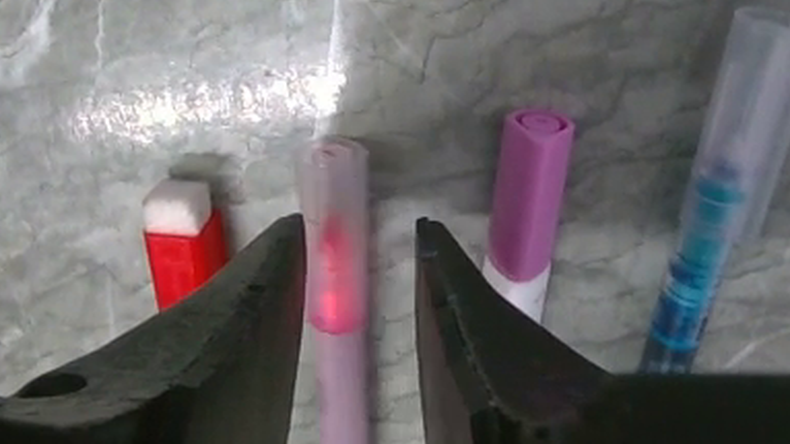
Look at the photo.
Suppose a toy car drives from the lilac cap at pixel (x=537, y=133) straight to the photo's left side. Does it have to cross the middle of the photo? yes
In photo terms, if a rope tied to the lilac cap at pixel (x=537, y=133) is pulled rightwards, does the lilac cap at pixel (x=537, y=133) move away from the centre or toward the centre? away from the centre
